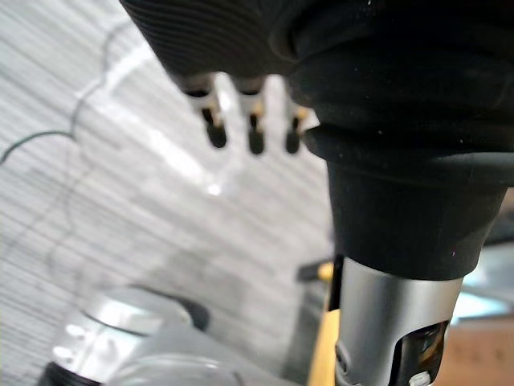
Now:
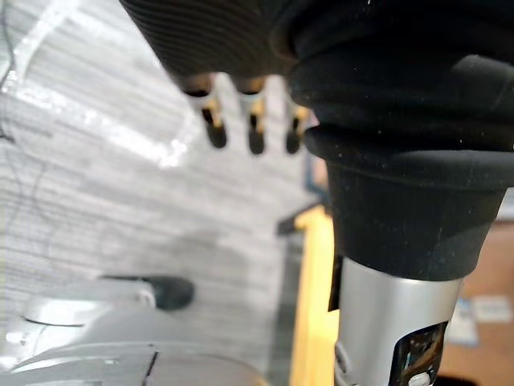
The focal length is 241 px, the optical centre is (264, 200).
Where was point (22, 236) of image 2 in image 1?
[71, 232]
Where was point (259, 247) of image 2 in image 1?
[279, 289]
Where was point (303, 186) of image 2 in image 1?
[327, 237]
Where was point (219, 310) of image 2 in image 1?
[230, 347]
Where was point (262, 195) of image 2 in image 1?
[289, 238]
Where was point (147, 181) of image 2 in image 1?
[190, 204]
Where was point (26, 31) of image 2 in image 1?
[120, 59]
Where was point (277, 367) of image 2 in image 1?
out of view
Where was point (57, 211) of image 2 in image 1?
[108, 215]
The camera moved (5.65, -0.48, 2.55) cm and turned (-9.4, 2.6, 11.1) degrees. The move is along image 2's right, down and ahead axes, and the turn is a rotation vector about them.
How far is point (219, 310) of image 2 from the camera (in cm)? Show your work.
Same point in image 1: (230, 347)
Lens distortion: small
Without the rotation = (230, 347) rotated by (9.4, -2.6, -11.1) degrees = (245, 302)
Parallax in x = 245 − 219 = 26 px
Pixels from centre = 245 − 264 = -19 px
Depth = (focal length × move right − pixels from centre × move ahead) ÷ parallax = (241 × 5.65 − (-19) × 2.55) ÷ 26 = (1361.65 − (-48.45)) ÷ 26 = 1410.1 ÷ 26 = 54.2 cm
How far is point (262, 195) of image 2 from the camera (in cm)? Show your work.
Same point in image 1: (289, 238)
Lens distortion: small
Without the rotation = (289, 238) rotated by (9.4, -2.6, -11.1) degrees = (281, 194)
Parallax in x = 281 − 262 = 19 px
Pixels from centre = 281 − 264 = 17 px
Depth = (focal length × move right − pixels from centre × move ahead) ÷ parallax = (241 × 5.65 − 17 × 2.55) ÷ 19 = (1361.65 − 43.35) ÷ 19 = 1318.3 ÷ 19 = 69.4 cm
